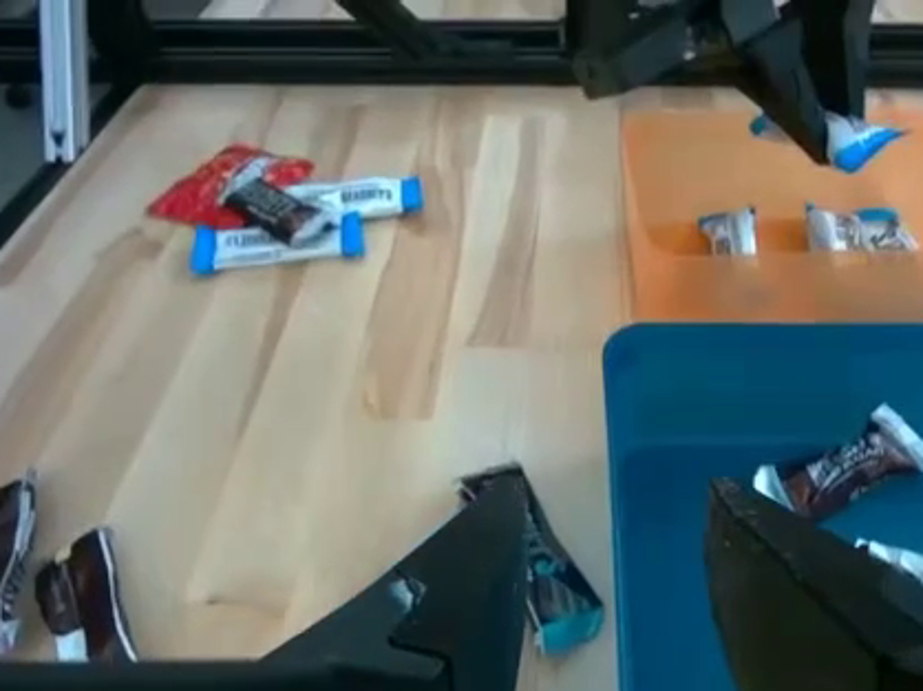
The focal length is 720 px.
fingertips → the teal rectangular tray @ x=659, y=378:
0.197 m
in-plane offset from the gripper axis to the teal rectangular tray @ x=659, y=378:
0.029 m right and 0.045 m down
